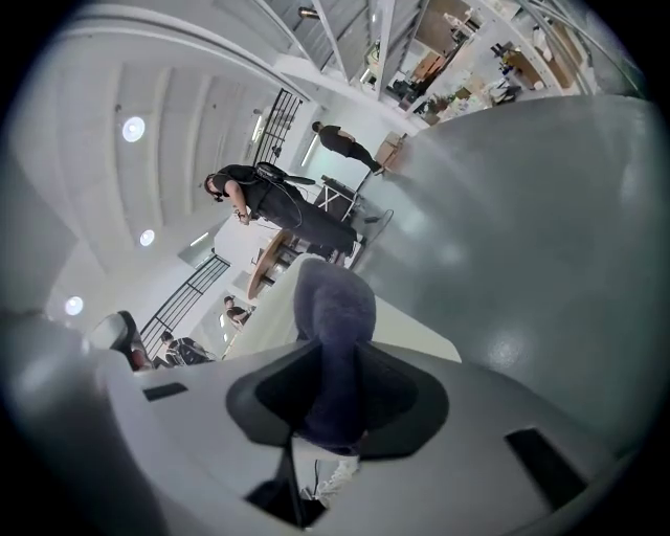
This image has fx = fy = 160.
Is the camera closer to point 443,165 than to point 469,172? True or false?
=> False
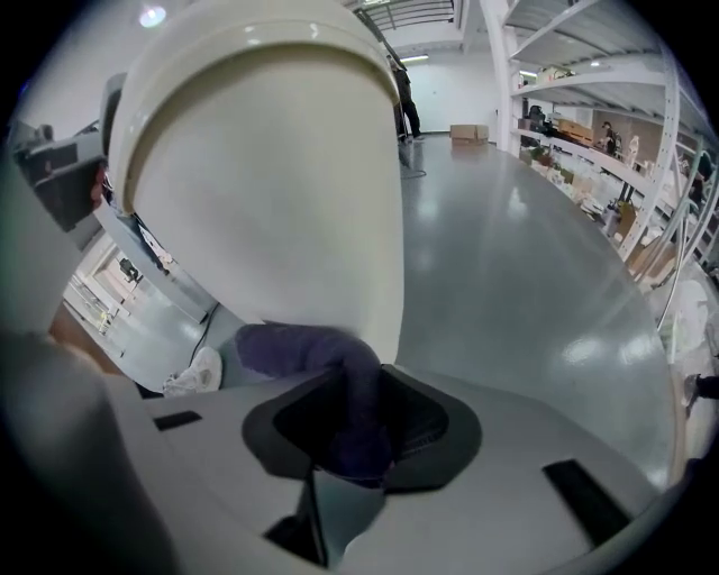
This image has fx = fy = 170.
Is the camera closer to point 216,370 than to point 444,234? True or false?
=> True
